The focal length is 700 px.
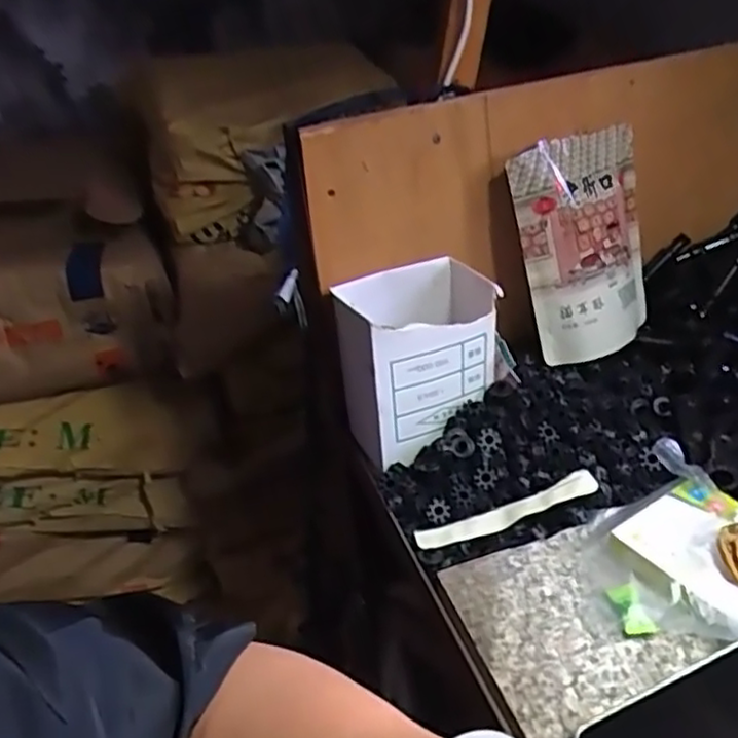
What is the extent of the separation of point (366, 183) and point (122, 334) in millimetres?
563

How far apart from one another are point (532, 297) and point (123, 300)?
598 millimetres

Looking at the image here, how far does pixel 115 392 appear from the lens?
1.06m

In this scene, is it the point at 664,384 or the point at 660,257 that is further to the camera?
the point at 660,257

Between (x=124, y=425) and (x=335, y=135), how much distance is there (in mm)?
696

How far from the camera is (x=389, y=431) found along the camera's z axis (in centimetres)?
60.5

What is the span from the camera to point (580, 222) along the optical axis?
60.9 centimetres

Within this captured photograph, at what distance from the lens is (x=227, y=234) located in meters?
1.07

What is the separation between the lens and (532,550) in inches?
20.18

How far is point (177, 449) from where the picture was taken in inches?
43.58

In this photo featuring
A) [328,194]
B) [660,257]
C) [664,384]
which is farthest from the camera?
[660,257]

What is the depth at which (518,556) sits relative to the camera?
508 millimetres

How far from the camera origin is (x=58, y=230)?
3.199 ft

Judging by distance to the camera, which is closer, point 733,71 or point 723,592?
point 723,592

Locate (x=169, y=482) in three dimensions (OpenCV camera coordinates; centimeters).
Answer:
(-32.5, 18.4, 114.3)

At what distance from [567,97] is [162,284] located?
2.011 feet

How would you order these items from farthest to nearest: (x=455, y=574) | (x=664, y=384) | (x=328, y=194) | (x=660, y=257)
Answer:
1. (x=660, y=257)
2. (x=664, y=384)
3. (x=328, y=194)
4. (x=455, y=574)

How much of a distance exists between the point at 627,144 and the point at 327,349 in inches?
22.21

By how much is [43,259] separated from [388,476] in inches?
25.08

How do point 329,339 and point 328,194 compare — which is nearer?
point 328,194

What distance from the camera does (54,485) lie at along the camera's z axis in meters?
1.14

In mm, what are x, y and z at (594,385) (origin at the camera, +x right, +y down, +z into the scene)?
(200, 15, 623)

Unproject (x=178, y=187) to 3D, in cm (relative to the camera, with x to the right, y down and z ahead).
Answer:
(-28.1, -26.8, 103.8)
